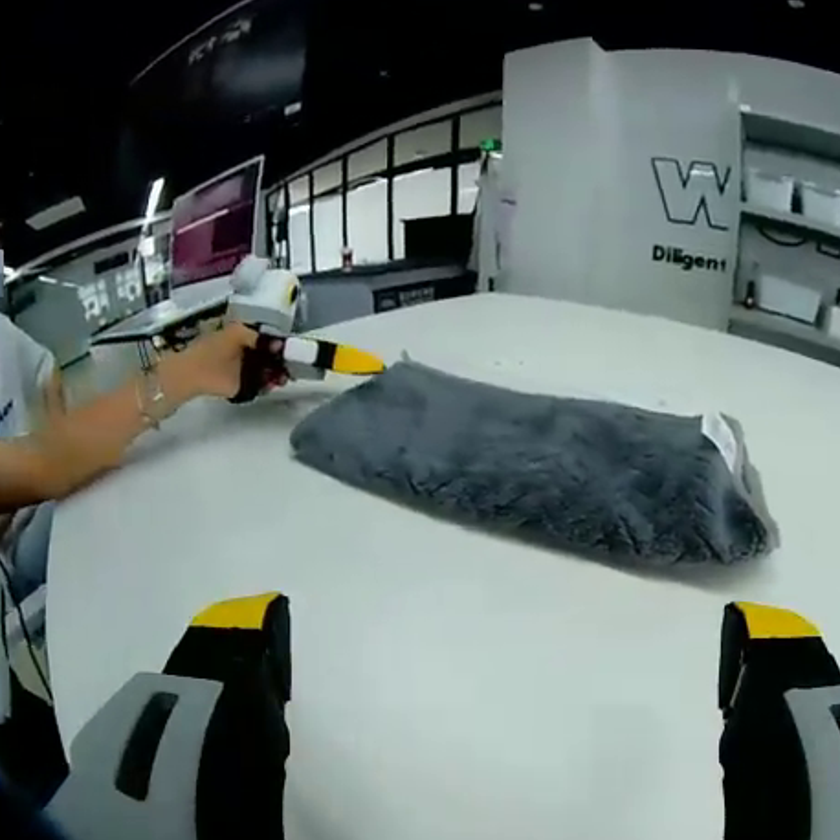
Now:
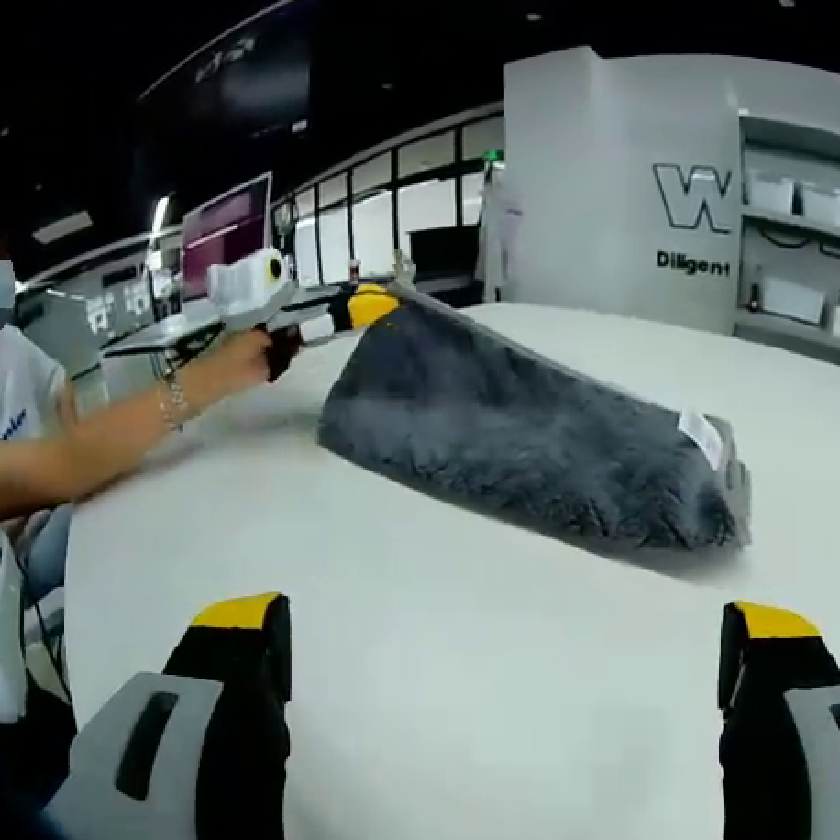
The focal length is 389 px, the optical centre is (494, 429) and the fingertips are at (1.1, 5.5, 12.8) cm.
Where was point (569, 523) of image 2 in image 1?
[596, 543]
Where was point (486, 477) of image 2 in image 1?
[499, 496]
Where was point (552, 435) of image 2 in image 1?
[561, 442]
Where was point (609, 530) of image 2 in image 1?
[642, 549]
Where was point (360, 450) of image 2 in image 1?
[344, 463]
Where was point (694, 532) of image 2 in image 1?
[727, 546]
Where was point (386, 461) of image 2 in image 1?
[377, 475]
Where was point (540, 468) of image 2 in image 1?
[557, 483]
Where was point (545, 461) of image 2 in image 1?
[560, 473]
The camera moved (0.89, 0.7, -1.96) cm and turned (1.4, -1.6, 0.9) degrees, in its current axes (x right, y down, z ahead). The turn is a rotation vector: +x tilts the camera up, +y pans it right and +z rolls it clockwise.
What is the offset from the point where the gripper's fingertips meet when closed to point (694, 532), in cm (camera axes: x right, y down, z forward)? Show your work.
Same point in image 1: (727, 546)
Lens distortion: too large to triangulate
Depth by eye ≈ 20.6 cm
Right of the camera ≈ 12.0 cm
Down from the camera ≈ 6.2 cm
From the fingertips = (right, down, depth) - fingertips = (12.0, 6.2, 20.6) - (1.1, 5.5, 12.8) = (10.9, 0.7, 7.8) cm
Between the fingers? no
